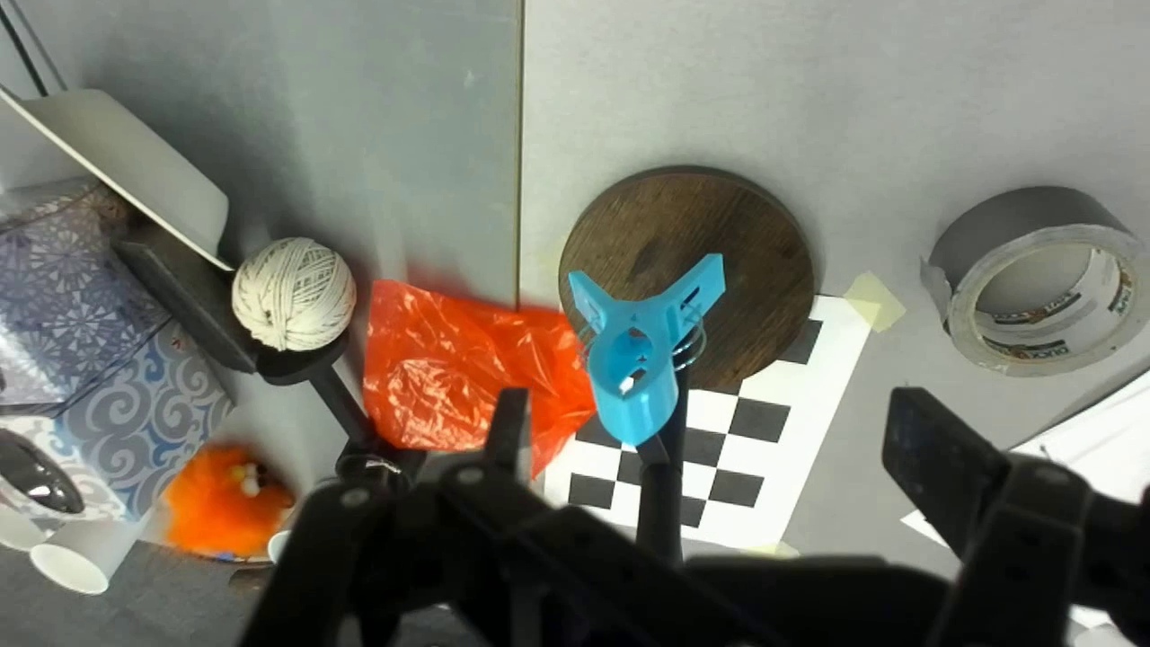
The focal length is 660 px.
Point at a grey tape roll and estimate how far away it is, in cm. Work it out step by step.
Position in the image: (1007, 219)
Opposite edges: (1002, 194), (1080, 365)
Size in pixels = sqrt((1080 - 1002)^2 + (365 - 194)^2) = 188 px
Real size: about 10.7 cm
Depth = focal length * real size / size in pixels = 660 * 10.7 / 188 = 37.6 cm
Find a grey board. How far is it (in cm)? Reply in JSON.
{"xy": [387, 118], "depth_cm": 41.5}
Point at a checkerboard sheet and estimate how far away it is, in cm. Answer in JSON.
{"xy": [756, 420], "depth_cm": 50.5}
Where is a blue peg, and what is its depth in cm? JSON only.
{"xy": [639, 412], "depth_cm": 24.3}
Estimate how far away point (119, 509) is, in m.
0.495
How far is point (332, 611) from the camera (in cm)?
8.5
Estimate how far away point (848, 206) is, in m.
0.396
